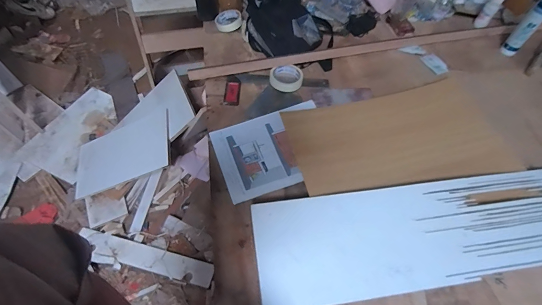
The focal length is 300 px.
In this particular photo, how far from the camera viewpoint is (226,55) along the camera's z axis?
0.972 metres

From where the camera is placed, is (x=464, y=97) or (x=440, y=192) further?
(x=464, y=97)

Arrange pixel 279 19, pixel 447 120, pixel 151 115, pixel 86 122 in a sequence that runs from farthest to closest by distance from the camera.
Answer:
pixel 86 122, pixel 151 115, pixel 279 19, pixel 447 120

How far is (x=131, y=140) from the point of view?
1479 millimetres

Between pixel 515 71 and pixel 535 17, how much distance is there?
0.513ft

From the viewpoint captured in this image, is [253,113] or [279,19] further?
[279,19]

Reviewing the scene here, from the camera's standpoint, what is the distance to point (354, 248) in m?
0.648

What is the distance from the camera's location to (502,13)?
1.076m

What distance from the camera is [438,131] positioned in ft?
2.676

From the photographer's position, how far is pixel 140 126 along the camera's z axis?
149.6 centimetres

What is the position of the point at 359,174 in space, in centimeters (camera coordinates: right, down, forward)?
(21.4, 5.3, 73.5)

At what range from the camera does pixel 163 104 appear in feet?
4.829

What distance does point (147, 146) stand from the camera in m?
1.416

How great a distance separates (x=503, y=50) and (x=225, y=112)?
95.0 cm

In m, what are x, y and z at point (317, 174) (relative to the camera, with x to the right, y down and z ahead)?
(0.114, 0.053, 0.735)

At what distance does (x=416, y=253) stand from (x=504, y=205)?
0.251 m

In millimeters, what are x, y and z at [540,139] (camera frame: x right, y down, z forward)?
(724, -34, 814)

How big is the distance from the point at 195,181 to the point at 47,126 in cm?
88.2

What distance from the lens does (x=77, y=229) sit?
1.394m

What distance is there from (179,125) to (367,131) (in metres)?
0.961

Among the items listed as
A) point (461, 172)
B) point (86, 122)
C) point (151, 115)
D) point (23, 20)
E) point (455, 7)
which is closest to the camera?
point (461, 172)

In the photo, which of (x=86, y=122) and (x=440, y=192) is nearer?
(x=440, y=192)

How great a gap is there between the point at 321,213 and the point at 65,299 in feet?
1.610
